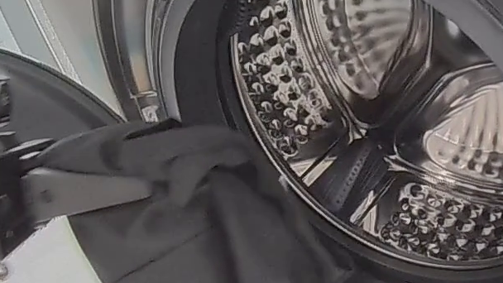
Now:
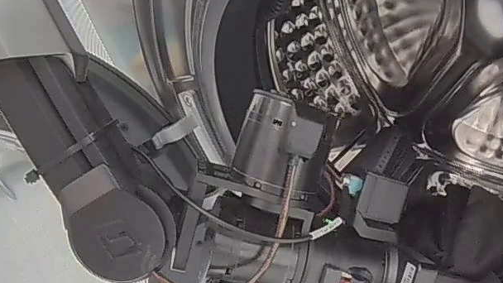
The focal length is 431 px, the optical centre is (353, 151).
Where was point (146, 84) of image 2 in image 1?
[107, 97]
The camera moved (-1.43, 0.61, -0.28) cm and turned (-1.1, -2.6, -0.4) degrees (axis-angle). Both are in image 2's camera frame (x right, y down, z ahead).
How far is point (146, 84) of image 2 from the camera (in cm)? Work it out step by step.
Same point in image 1: (107, 97)
Lens distortion: too large to triangulate
Estimated depth ≈ 38.6 cm
